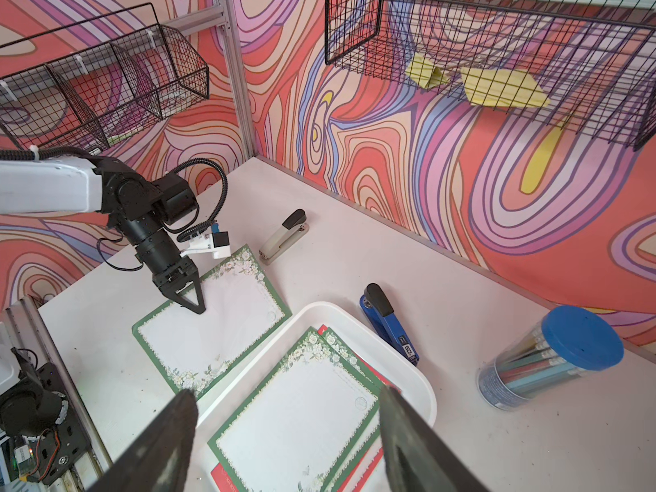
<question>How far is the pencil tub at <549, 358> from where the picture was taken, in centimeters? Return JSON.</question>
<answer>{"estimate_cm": 37.1}</answer>
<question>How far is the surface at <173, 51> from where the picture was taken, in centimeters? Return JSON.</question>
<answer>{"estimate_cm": 60.3}</answer>
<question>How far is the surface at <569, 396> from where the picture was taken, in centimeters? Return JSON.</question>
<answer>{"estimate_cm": 51.7}</answer>
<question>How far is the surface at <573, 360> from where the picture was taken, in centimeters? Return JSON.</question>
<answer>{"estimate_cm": 34.6}</answer>
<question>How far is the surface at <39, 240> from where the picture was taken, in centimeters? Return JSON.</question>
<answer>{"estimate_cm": 54.0}</answer>
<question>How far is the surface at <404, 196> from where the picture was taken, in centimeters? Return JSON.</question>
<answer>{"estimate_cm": 72.1}</answer>
